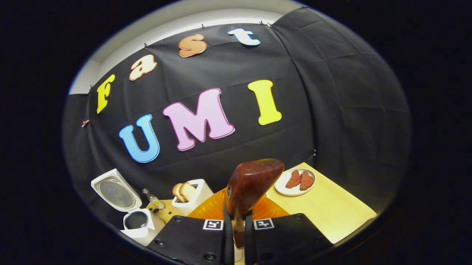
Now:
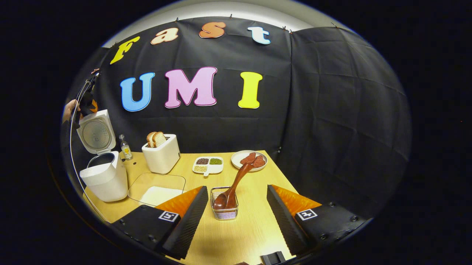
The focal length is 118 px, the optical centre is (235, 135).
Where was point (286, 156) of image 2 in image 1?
[324, 158]
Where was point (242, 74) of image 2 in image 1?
[250, 86]
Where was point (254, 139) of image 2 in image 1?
[287, 154]
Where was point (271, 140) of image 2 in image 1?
[305, 147]
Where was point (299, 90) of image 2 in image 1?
[312, 84]
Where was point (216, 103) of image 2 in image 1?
[235, 129]
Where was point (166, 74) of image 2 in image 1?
[164, 112]
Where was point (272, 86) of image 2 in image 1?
[285, 89]
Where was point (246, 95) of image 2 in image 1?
[264, 109]
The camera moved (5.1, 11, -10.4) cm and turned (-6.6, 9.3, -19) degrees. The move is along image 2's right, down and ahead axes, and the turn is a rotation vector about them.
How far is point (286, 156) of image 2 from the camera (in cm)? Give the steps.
Match in image 1: (324, 158)
Lens distortion: too large to triangulate
Estimated depth ~ 95.3 cm
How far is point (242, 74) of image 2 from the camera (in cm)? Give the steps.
Match in image 1: (250, 86)
Lens distortion: too large to triangulate
Estimated depth ~ 72.0 cm
